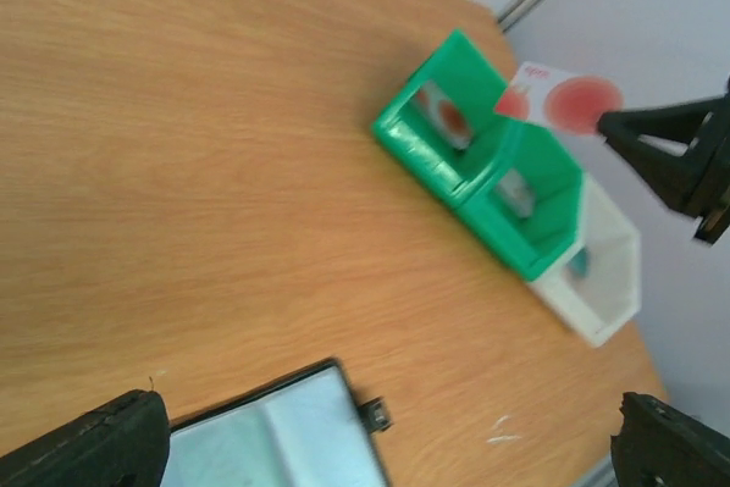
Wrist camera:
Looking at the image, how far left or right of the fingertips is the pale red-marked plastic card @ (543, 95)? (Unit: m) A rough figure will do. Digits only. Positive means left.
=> -0.11
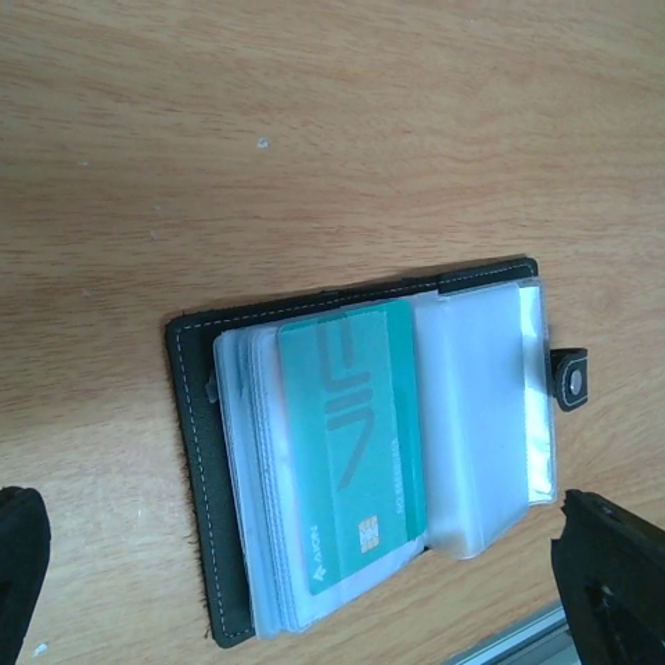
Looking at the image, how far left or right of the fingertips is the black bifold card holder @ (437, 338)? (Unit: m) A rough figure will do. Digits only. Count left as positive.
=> -0.05
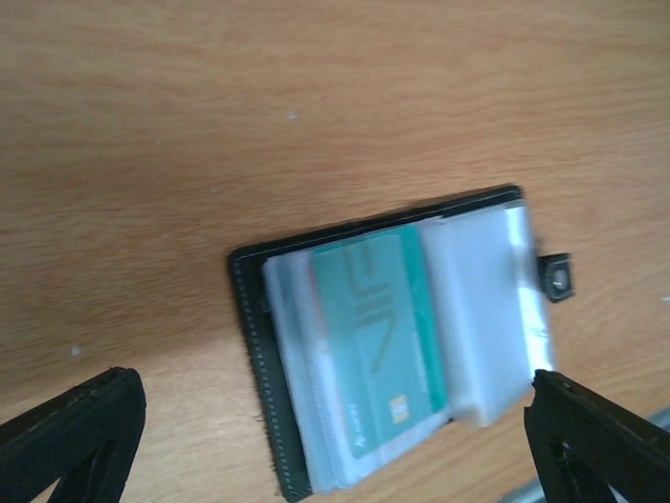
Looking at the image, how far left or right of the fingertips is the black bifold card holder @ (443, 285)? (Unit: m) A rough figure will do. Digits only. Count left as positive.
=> -0.05
